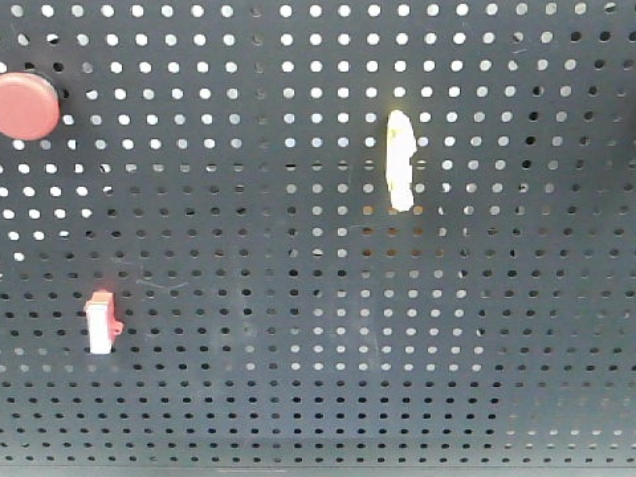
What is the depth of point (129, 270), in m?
0.425
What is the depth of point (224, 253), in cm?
42.0
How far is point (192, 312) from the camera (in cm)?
44.0
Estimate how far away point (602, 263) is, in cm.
42.3
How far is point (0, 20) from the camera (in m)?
0.351
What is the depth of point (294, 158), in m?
0.391
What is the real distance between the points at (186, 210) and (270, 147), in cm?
6.8
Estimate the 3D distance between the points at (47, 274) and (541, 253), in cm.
32.2
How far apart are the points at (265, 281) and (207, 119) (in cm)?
11.9
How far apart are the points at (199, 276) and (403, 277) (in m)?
0.134
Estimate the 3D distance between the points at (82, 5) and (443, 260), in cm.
26.2
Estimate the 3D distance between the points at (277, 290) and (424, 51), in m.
0.185
